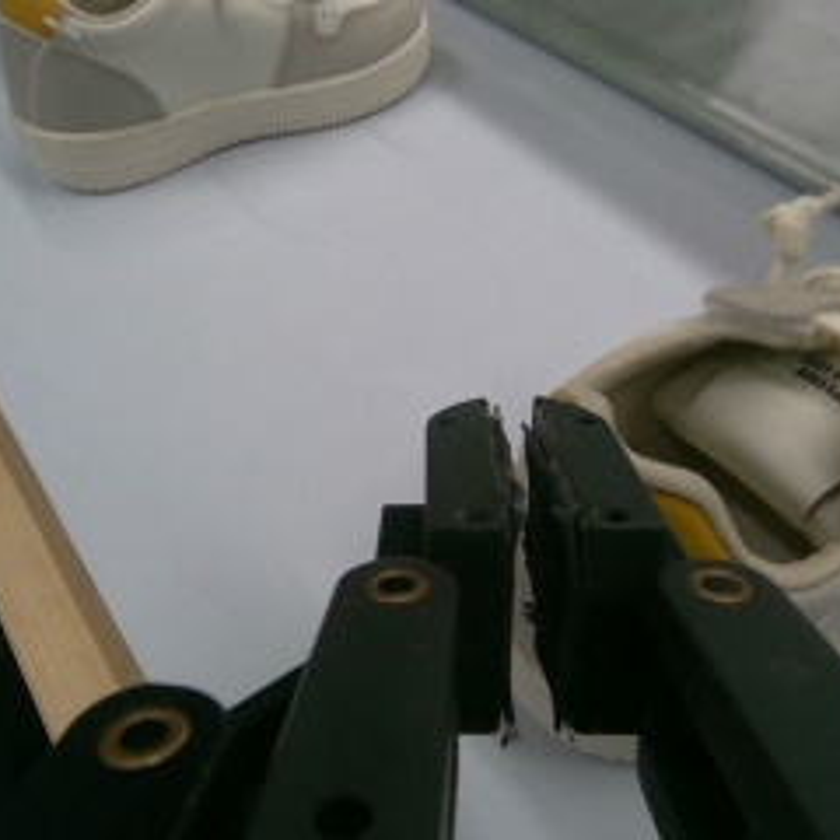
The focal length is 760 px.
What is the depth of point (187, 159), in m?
0.276
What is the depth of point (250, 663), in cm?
16.2
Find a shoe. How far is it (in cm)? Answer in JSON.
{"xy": [152, 82], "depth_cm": 24.8}
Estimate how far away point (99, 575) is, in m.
0.175
